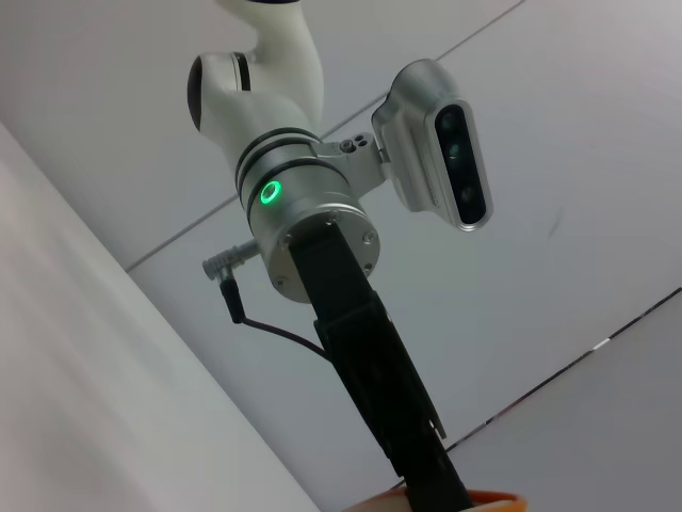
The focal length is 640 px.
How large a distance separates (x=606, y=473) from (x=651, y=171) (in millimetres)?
368

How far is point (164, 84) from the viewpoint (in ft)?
2.272

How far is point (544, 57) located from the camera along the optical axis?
0.745 meters

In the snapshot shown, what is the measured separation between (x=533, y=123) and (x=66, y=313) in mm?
544

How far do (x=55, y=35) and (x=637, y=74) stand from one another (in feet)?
2.127

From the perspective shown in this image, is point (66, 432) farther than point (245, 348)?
No

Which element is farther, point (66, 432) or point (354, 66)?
point (354, 66)

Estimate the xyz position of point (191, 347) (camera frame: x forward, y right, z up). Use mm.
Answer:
(779, -189, -108)

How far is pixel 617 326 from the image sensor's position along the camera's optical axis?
86.4 cm

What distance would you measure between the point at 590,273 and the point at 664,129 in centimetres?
19.5

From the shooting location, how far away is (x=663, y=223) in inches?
32.65

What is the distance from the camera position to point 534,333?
0.845 metres

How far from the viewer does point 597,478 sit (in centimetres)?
70.5

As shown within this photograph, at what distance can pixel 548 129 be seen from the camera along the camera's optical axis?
769 millimetres

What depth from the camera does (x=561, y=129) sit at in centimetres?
77.2

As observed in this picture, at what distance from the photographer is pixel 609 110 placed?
0.775 meters

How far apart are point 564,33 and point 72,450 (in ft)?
2.143

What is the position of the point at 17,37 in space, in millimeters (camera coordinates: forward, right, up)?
(659, -335, 222)

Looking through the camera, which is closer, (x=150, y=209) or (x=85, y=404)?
(x=85, y=404)

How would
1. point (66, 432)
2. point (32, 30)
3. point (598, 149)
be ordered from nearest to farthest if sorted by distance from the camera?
point (66, 432), point (32, 30), point (598, 149)

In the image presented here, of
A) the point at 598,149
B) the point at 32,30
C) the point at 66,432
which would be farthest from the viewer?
the point at 598,149

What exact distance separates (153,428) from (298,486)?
13.72 inches

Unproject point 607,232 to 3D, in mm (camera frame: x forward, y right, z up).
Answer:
(821, 328, 32)
